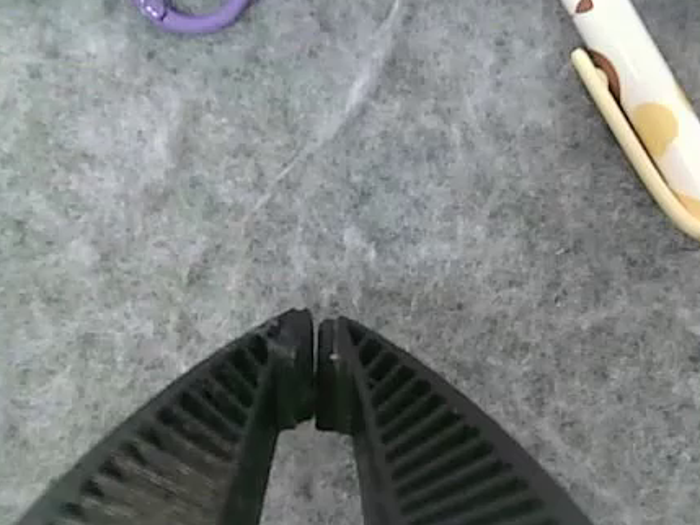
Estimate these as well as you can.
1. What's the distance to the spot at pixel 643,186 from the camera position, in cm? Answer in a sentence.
Along the camera's viewing axis, the spot at pixel 643,186 is 14.6 centimeters out.
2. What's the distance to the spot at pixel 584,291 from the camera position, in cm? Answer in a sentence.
Along the camera's viewing axis, the spot at pixel 584,291 is 14.4 centimeters out.
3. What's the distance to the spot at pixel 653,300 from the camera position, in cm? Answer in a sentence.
Along the camera's viewing axis, the spot at pixel 653,300 is 14.5 centimeters out.
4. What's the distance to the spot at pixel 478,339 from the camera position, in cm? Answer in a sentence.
Along the camera's viewing axis, the spot at pixel 478,339 is 14.2 centimeters out.
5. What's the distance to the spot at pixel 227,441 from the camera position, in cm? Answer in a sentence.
Along the camera's viewing axis, the spot at pixel 227,441 is 10.3 centimeters out.
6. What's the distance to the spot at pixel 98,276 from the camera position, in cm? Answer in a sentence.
Along the camera's viewing axis, the spot at pixel 98,276 is 13.6 centimeters out.
